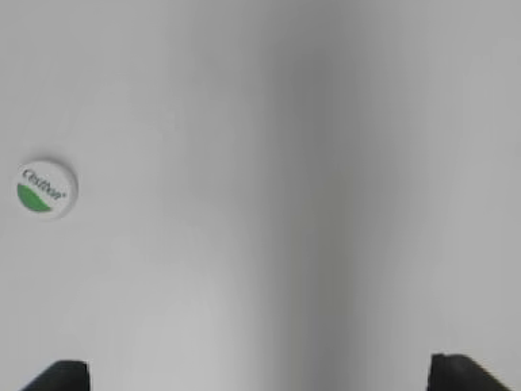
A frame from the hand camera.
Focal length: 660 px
> Wider than 2 inches? I mean the cap @ (45, 190).
no
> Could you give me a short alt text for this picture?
Small lettered object on a plain grey surface
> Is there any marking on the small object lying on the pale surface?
Yes, it has dark lettering on white with a green section along its lower left.
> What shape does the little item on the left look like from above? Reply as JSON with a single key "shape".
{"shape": "circle"}
> What distance separates the cap @ (45, 190) from the camera? Give it in inches.
~13.7 inches
